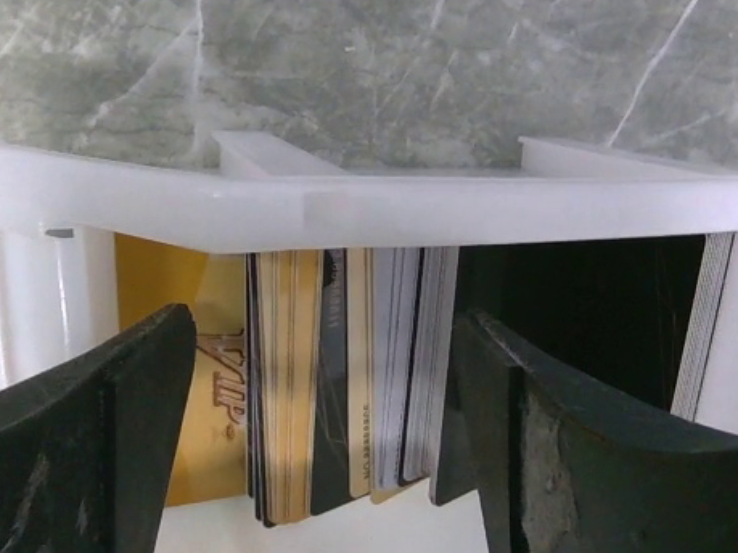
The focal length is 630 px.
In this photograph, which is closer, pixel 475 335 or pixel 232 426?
pixel 475 335

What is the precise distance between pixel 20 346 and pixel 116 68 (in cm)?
6.8

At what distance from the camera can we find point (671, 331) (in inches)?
6.66

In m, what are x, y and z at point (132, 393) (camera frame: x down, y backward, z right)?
(0.020, -0.107, -0.040)

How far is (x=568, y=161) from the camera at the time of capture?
173 mm

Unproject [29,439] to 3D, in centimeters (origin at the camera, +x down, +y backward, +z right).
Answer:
(1.9, -7.5, -4.1)

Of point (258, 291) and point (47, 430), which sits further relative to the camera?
point (258, 291)

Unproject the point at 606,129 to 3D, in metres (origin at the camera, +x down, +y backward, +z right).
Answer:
(-0.047, -0.202, 0.076)

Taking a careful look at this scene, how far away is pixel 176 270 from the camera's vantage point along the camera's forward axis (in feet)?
0.52

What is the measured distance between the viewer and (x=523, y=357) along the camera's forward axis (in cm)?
10.6

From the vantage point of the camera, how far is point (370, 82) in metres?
0.17

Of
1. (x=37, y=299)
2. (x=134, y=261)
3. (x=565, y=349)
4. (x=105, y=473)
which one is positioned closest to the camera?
(x=105, y=473)

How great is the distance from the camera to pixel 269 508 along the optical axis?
0.18m

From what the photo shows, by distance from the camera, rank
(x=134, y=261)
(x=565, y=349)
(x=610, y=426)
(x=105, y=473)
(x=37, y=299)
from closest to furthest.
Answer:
1. (x=610, y=426)
2. (x=105, y=473)
3. (x=37, y=299)
4. (x=134, y=261)
5. (x=565, y=349)

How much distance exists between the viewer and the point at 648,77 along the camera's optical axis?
202mm

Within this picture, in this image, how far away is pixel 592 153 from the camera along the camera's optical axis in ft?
0.55

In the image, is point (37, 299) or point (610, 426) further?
point (37, 299)

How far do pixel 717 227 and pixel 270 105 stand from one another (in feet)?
0.35

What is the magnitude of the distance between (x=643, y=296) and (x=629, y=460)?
127 mm

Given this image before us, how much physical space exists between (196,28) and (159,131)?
27mm

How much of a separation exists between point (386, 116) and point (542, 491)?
0.382 feet

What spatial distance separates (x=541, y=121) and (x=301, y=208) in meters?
0.12

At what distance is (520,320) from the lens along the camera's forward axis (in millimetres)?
186
